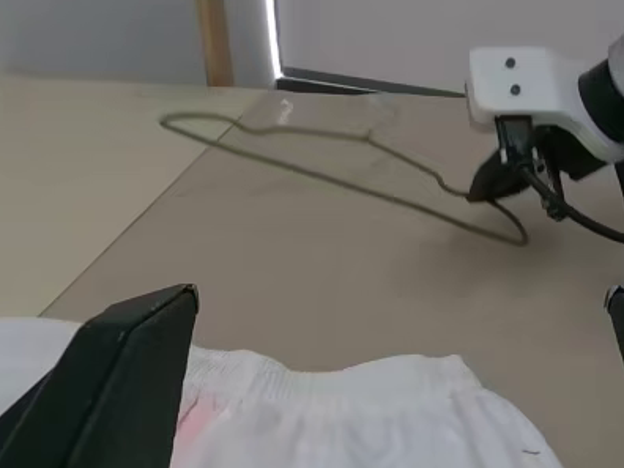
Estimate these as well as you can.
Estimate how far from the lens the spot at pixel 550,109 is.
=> 35.3 cm
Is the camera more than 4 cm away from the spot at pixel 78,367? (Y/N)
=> Y
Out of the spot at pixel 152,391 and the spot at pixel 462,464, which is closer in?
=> the spot at pixel 152,391
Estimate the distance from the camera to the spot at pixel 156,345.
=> 8.4 cm
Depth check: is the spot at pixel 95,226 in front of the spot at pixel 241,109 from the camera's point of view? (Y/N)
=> Y
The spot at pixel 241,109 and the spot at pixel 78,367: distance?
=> 70.6 cm
